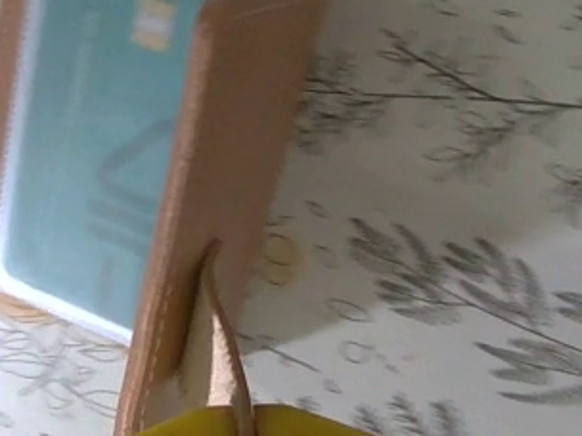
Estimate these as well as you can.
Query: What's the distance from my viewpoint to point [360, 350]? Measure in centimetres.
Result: Approximately 19cm.
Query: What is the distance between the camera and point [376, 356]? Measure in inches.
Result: It's roughly 8in from the lens.
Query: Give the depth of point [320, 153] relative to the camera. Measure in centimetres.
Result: Roughly 18cm.
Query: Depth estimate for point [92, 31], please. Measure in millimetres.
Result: Maybe 166mm.
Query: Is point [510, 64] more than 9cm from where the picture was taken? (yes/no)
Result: Yes
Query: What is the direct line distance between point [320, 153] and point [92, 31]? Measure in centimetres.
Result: Just about 6cm.
